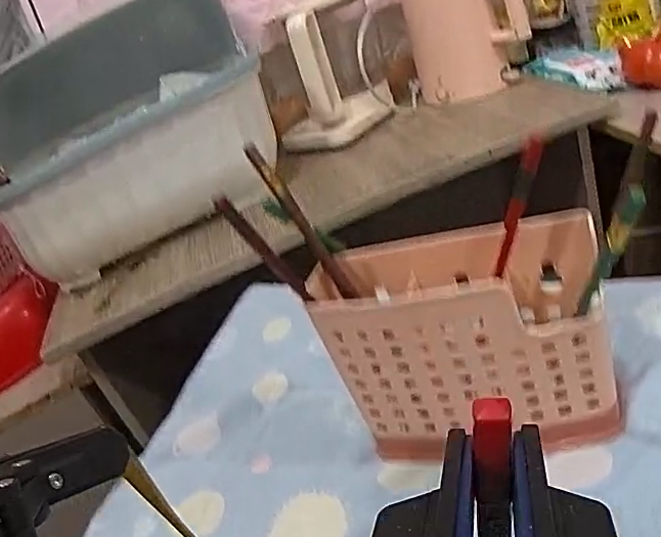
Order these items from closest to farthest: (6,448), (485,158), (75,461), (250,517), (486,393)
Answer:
(75,461), (486,393), (250,517), (485,158), (6,448)

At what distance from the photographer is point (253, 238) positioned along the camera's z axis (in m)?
0.366

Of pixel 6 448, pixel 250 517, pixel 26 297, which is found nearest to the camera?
pixel 250 517

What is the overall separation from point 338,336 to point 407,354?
47mm

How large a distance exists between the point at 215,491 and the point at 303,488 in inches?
3.23

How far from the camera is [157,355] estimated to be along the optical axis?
0.940 m

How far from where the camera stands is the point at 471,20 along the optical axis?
0.881 metres

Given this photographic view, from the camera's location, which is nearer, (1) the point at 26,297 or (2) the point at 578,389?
(2) the point at 578,389

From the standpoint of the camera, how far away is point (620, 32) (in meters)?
0.914

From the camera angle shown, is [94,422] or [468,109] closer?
[94,422]

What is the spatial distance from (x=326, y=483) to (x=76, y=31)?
2.300ft

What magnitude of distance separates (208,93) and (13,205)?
0.289 metres

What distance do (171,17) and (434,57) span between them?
405mm

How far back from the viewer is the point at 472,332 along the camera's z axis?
0.369m

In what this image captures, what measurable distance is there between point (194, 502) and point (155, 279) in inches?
13.39

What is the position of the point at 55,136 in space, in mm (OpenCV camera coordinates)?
(-454, -208, 945)

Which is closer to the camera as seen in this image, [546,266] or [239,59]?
[546,266]

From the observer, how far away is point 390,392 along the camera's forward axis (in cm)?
42.1

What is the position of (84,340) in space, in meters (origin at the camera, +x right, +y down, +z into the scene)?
(-0.300, 0.080, 0.720)

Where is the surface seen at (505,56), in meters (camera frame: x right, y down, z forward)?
(0.263, -0.337, 0.935)

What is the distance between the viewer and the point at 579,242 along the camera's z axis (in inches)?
14.87

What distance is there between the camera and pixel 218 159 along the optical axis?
2.614 feet

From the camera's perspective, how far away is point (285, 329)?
25.78 inches
